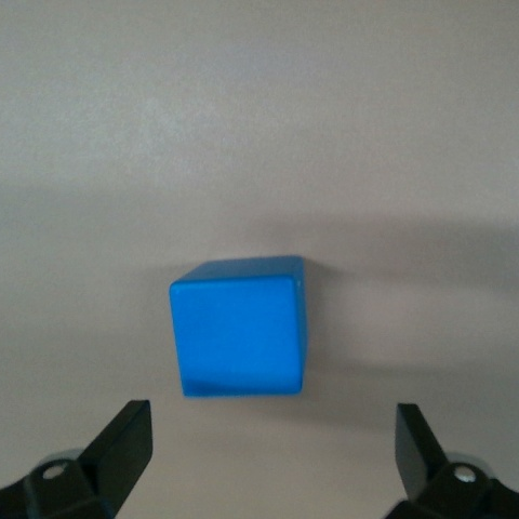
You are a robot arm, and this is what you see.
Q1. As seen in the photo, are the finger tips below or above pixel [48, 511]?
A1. Above.

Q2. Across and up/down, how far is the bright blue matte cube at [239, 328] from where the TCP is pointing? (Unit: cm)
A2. 1.4 centimetres to the left, 3.4 centimetres up.

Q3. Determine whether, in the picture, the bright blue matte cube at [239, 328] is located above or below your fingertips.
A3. Above.

